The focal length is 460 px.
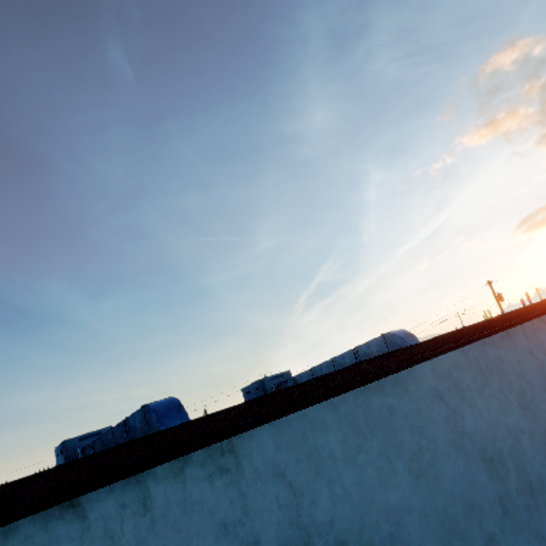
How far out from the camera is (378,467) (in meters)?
5.11

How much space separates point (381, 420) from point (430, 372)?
3.65 feet

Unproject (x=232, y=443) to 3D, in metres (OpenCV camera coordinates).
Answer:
(-0.32, 1.59, 4.53)

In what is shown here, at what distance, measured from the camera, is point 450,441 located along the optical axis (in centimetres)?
570

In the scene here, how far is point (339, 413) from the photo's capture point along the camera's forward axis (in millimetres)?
5157

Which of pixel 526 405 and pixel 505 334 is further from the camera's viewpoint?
pixel 505 334

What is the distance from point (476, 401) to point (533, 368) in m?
1.70

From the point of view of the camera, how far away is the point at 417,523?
505 centimetres

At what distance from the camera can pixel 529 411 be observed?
662 centimetres

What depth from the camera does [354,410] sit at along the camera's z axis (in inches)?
207

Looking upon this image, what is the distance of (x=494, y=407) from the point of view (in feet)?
20.7

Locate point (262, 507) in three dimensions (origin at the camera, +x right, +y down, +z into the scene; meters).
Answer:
(-0.04, 2.14, 4.42)

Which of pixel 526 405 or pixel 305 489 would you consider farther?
pixel 526 405

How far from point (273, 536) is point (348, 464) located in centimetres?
104

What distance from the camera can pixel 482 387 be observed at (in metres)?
6.35

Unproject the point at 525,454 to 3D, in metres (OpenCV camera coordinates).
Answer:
(3.59, 2.60, 6.22)

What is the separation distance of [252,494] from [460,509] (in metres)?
2.69

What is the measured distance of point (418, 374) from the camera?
5.90 metres

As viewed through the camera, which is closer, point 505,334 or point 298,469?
point 298,469

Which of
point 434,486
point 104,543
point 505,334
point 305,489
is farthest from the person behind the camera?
point 505,334

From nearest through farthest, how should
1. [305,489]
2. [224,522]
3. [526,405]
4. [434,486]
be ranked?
[224,522] < [305,489] < [434,486] < [526,405]

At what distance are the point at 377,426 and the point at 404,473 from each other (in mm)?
595

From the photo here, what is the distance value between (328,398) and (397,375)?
115cm
